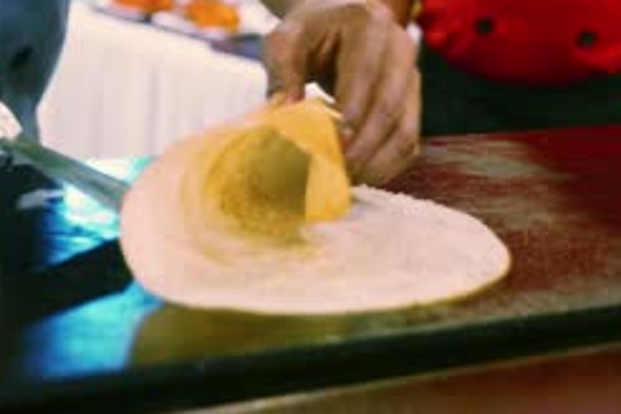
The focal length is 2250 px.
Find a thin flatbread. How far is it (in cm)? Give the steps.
Location: (299, 258)
Edge pixels: (122, 223), (506, 268)
Size in the image = sqrt((506 - 122)**2 + (268 - 223)**2) = 387 px
Physical size ~ 23.5 cm
Depth = focal length * physical size / size in the image = 2250 * 23.5 / 387 = 136.6 cm
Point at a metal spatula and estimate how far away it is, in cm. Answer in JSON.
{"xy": [39, 155], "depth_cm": 148.7}
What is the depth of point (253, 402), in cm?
121.4
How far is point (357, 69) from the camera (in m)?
1.52
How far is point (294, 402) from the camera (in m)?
1.22
